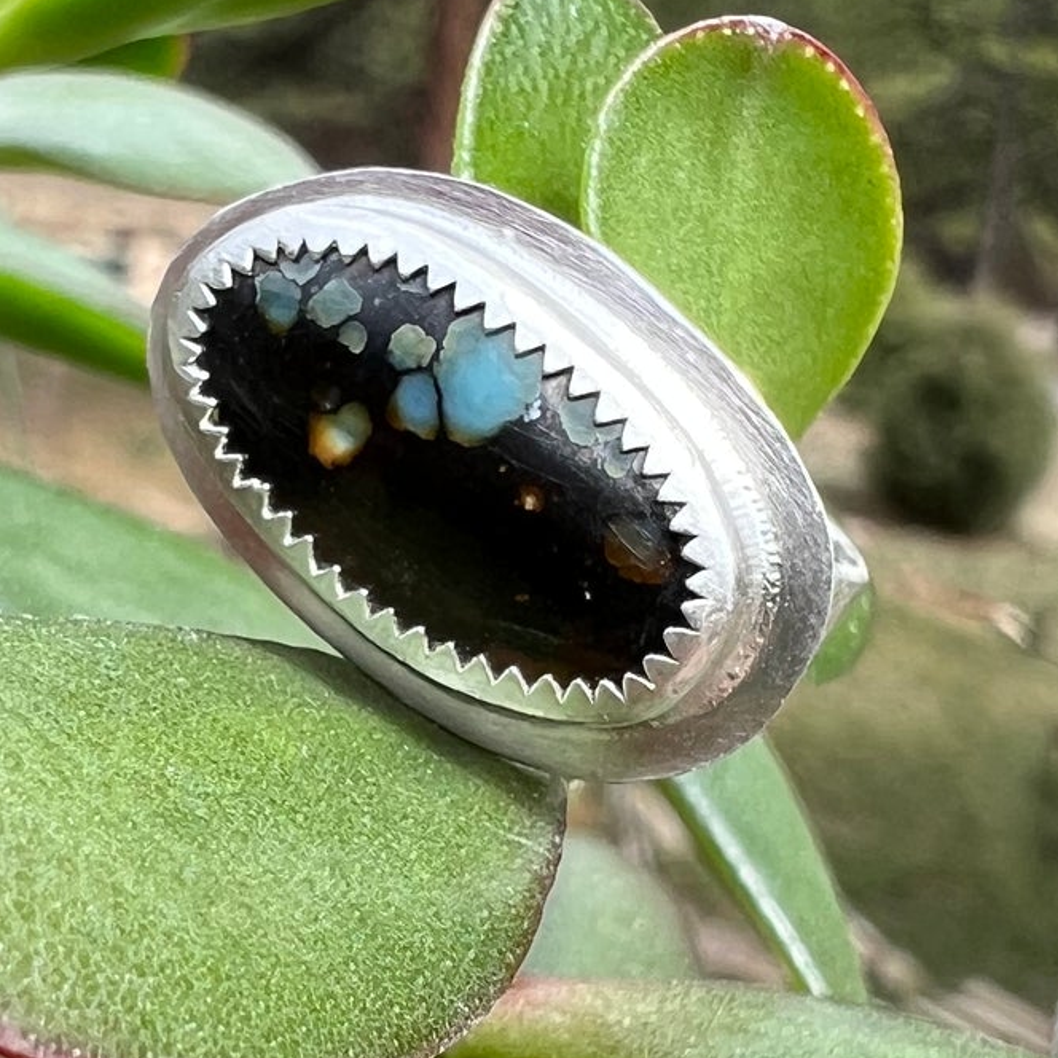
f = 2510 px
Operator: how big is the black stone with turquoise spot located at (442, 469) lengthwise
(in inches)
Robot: Approx. 0.8 in
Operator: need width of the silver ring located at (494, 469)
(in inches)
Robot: Approx. 0.6 in
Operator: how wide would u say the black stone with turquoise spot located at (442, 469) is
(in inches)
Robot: Approx. 0.4 in
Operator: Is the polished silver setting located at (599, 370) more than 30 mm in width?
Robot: No
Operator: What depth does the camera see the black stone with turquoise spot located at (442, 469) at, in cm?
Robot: Approx. 8.6 cm
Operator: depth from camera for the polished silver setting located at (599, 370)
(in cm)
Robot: Approx. 8.3 cm
